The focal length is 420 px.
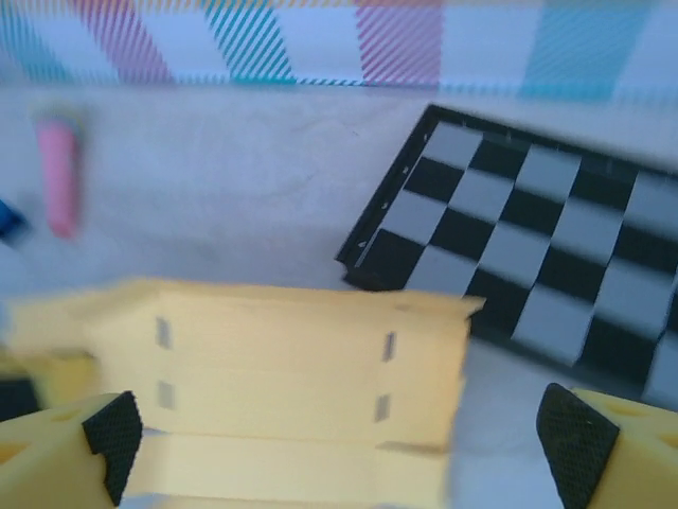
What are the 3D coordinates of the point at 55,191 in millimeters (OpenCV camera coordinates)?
(-291, -67, 431)

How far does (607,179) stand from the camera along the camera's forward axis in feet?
1.050

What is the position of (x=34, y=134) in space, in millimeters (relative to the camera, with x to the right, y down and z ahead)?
(-381, -155, 523)

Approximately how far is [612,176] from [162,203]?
16.21 inches

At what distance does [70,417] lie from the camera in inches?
3.02

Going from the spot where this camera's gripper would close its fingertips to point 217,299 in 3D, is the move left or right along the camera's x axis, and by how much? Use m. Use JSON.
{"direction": "left", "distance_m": 0.072}

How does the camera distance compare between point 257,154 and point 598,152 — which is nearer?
point 598,152

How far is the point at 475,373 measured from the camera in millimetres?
306

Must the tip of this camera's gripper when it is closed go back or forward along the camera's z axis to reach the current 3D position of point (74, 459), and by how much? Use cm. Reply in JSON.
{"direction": "back", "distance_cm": 2.2}

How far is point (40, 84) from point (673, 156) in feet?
2.485

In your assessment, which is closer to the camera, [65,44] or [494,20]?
[494,20]

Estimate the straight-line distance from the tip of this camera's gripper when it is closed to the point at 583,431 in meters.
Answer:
0.048

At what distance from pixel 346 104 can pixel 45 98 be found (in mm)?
419

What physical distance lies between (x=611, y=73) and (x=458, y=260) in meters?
0.279

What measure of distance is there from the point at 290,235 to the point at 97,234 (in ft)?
0.679

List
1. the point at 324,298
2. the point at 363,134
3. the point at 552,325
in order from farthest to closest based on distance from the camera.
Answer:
1. the point at 363,134
2. the point at 552,325
3. the point at 324,298

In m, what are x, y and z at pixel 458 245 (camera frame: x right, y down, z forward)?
(0.093, -0.008, 0.313)

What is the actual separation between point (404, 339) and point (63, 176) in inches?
16.12

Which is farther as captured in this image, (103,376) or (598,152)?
(598,152)

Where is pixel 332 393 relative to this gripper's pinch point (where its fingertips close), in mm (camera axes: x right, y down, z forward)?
(-3, 55, 178)

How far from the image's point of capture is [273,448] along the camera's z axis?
28.4cm

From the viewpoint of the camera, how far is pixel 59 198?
430mm

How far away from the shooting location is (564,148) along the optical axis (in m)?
0.339

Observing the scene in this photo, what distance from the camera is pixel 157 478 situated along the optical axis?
11.31 inches

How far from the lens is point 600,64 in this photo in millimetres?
403

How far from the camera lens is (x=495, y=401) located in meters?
0.295

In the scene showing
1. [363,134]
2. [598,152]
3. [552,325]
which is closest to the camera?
[552,325]
